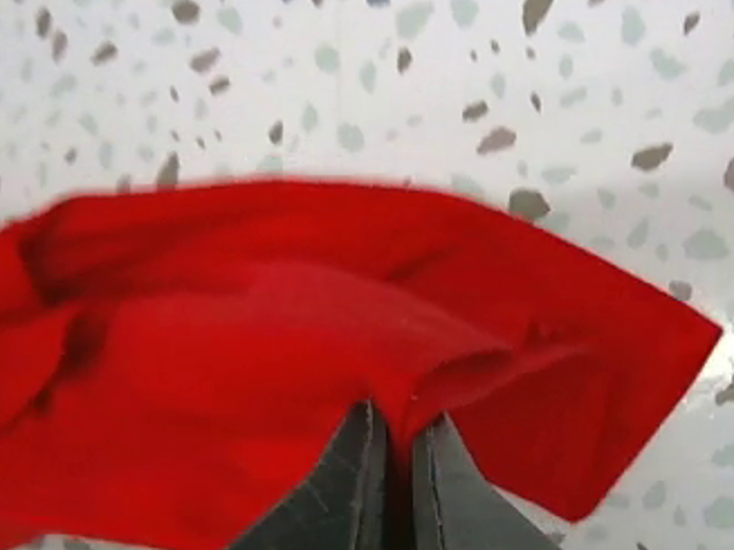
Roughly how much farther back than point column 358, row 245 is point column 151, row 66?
Point column 151, row 66 is more remote from the camera than point column 358, row 245 by 0.125 metres.

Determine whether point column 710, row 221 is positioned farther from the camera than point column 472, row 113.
no

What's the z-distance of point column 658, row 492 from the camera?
From the lens, point column 658, row 492 is about 0.381 metres away.

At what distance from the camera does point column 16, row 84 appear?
Measured from the camera, point column 16, row 84 is 0.592 metres away.

